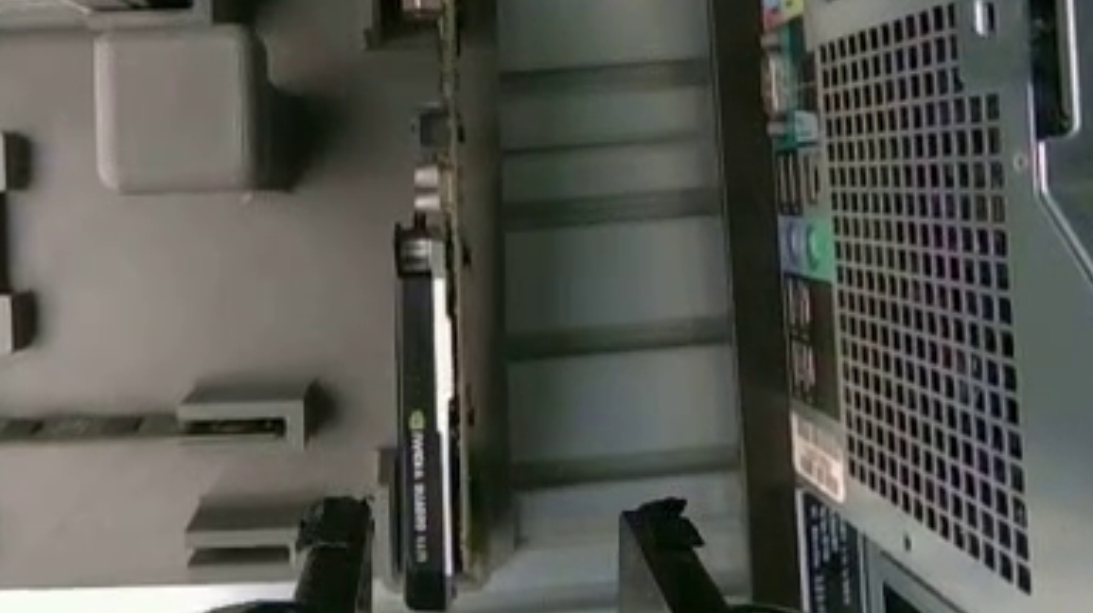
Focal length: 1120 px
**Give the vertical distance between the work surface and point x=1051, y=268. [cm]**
15

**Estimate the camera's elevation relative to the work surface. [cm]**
34

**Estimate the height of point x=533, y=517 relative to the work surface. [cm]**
0

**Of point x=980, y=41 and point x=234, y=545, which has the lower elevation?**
point x=234, y=545

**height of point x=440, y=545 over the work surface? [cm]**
8

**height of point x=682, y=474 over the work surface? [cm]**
0

